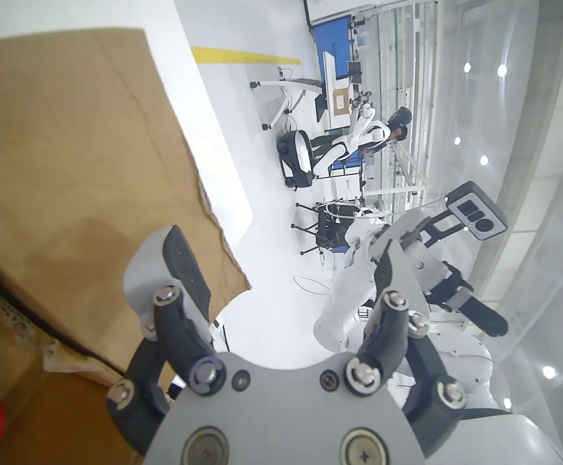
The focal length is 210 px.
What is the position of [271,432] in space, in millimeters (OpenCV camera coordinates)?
(-4, 49, 49)

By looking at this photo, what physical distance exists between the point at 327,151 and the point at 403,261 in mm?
2706

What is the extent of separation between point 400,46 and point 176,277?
22.120ft

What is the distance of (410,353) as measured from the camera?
75mm

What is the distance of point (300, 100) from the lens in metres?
2.994

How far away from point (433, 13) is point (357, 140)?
467.3 centimetres

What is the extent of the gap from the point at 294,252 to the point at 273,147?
4.741 ft

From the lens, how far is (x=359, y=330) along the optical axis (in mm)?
533

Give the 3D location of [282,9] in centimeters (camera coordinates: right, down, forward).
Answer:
(-8.4, -320.7, 282.7)

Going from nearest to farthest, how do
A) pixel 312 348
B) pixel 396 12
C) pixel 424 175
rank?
pixel 312 348 → pixel 396 12 → pixel 424 175

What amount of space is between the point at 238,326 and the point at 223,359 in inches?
76.76

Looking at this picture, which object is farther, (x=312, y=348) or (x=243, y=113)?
(x=312, y=348)

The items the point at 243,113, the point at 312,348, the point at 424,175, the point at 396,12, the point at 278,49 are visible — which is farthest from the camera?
the point at 424,175

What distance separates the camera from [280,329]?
251.0cm

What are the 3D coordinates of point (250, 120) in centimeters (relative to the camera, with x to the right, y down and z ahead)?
(-35.3, -108.2, 201.6)

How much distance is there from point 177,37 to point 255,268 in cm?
185.4

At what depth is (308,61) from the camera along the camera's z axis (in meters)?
3.942

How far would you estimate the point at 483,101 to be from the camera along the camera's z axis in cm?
402.0

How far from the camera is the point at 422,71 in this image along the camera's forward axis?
15.271 feet

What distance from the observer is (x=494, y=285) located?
16.524 feet

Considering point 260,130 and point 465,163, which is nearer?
point 260,130

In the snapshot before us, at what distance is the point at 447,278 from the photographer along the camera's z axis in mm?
223

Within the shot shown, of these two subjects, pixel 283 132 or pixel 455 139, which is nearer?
pixel 283 132
